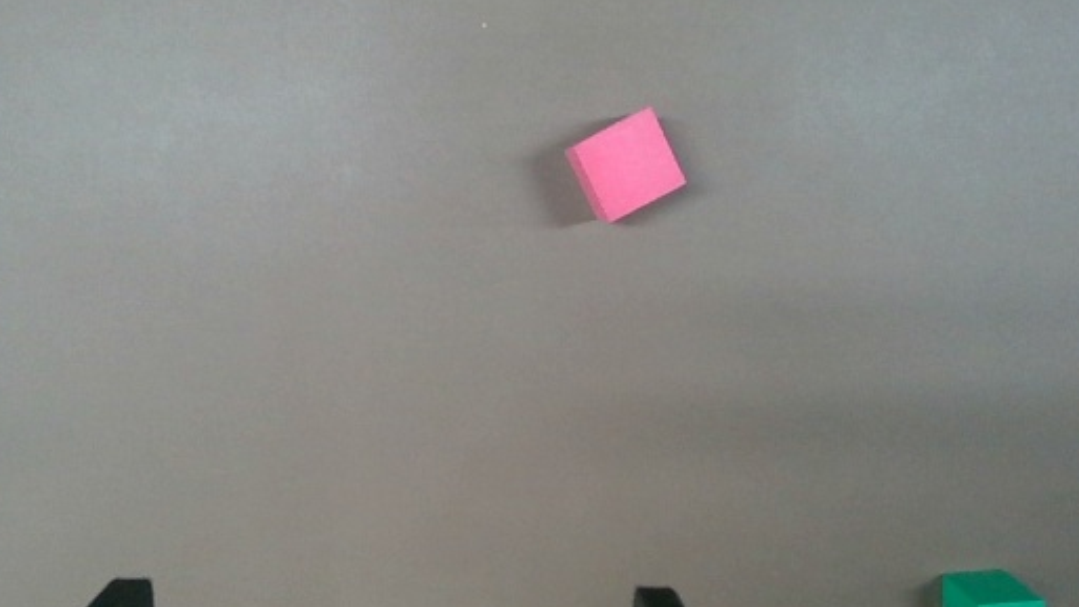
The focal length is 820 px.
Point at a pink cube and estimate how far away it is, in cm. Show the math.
Pixel: (628, 169)
Edge pixels: (582, 188), (669, 145)
Apparent size = sqrt((669 - 582)**2 + (188 - 145)**2) = 97 px
Physical size ~ 6.6 cm
Depth = focal length * physical size / apparent size = 820 * 6.6 / 97 = 55.8 cm
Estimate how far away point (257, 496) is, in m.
0.684
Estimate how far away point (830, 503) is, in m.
0.660
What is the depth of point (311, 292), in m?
0.652
